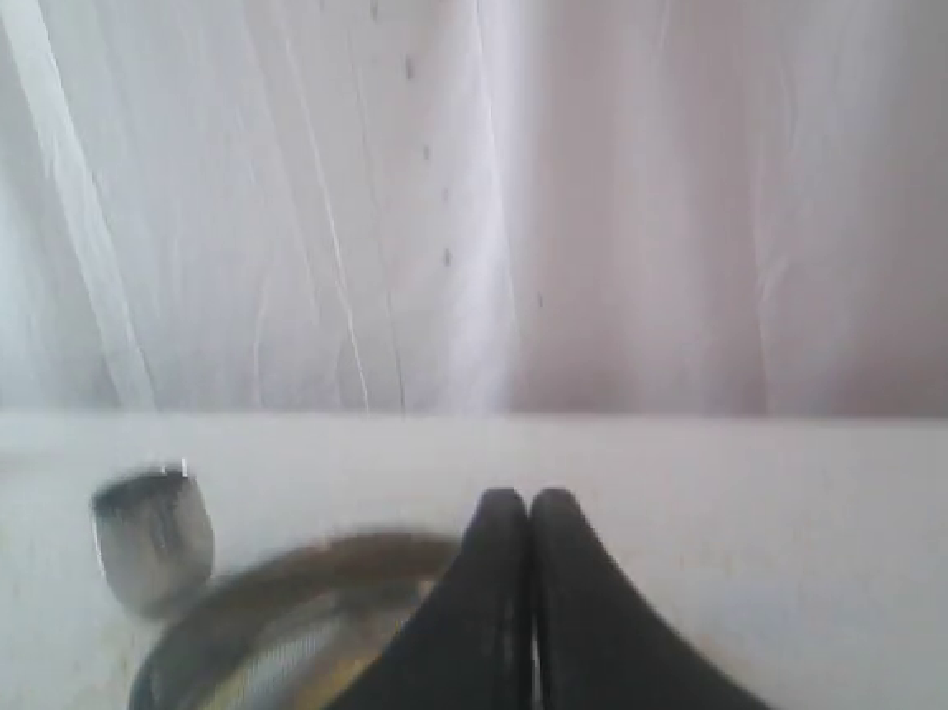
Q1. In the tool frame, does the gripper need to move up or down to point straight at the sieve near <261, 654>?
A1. down

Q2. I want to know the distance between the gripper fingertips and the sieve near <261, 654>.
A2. 15.6 in

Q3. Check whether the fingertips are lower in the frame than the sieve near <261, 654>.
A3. no

